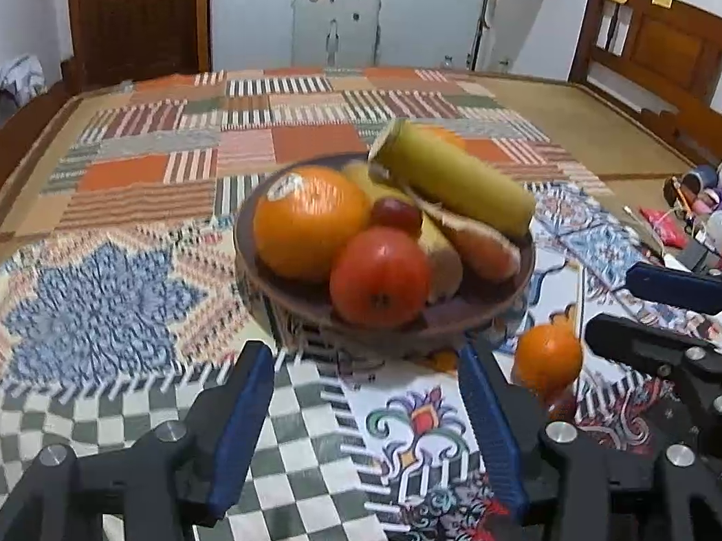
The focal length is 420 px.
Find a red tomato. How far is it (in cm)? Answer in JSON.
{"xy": [379, 275], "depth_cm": 18.5}
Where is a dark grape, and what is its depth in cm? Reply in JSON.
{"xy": [397, 214], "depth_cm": 22.1}
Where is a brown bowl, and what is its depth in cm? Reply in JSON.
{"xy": [245, 258], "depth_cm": 23.4}
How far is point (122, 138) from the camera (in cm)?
80.3
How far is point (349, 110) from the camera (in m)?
0.986
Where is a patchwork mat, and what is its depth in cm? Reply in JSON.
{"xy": [299, 130], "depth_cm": 87.0}
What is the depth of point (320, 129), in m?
0.880
